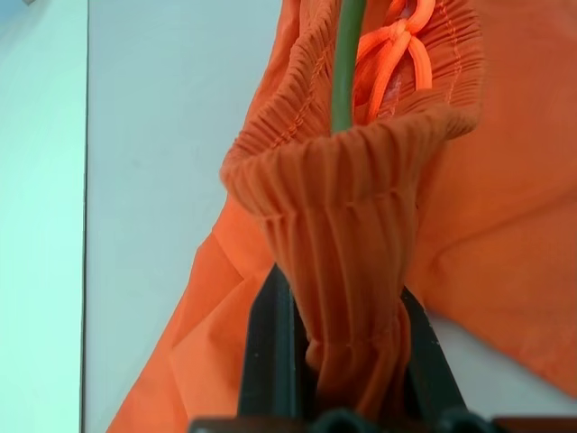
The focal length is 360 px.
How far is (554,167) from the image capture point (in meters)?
0.152

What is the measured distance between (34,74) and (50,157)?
17.2 cm

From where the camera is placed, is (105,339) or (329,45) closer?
(329,45)

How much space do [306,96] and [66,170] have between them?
350 millimetres

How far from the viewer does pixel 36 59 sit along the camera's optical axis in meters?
0.477

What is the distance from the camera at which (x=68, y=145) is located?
368mm

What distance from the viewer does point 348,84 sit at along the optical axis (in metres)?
0.079

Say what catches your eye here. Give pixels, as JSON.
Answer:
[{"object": "bunched waistband", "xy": [347, 235]}, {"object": "green wire", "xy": [347, 62]}]

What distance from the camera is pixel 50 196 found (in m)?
0.346

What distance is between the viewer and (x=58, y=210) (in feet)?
1.085

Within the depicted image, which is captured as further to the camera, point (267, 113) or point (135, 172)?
point (135, 172)

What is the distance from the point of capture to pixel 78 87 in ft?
1.333

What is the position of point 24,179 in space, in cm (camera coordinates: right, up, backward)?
(-28.0, 3.9, -37.7)

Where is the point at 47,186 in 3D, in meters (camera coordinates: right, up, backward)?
(-0.241, 0.030, -0.355)

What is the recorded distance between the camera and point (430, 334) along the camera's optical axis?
0.217 feet

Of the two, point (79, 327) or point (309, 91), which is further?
point (79, 327)

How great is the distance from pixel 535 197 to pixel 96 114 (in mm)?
388

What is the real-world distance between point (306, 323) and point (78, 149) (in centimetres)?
37.5
